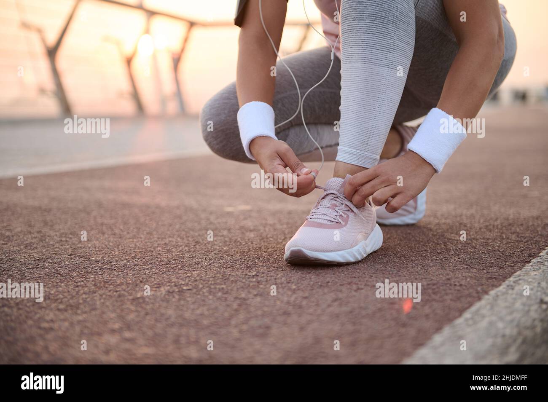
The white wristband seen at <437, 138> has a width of 6.8 cm.
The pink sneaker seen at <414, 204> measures 8.9 cm across.
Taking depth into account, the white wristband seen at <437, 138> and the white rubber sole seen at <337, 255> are 20.7 cm apart.
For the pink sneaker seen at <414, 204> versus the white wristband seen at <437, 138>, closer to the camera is the white wristband.
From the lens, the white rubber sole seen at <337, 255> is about 96.9 cm away.
